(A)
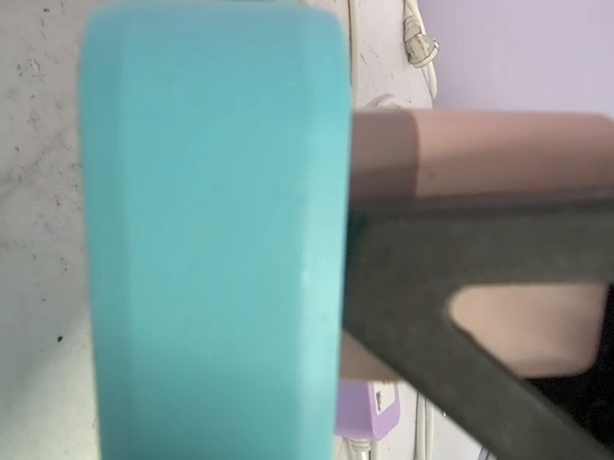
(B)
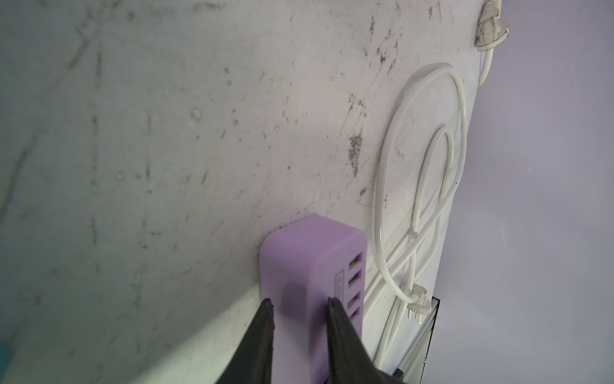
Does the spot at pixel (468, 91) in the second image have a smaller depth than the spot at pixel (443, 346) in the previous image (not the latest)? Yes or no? no
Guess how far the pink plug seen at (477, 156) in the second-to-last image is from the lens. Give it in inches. 3.0
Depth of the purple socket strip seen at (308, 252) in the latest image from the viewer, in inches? 3.6
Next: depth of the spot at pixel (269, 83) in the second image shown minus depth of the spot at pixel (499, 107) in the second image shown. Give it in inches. -11.8
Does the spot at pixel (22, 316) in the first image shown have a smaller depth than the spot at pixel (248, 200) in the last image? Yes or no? no
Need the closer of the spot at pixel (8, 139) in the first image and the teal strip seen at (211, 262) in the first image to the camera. teal strip seen at (211, 262) in the first image
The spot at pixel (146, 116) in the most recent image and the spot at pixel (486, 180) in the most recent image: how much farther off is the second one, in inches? 13.9
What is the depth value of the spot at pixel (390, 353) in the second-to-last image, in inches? 2.8
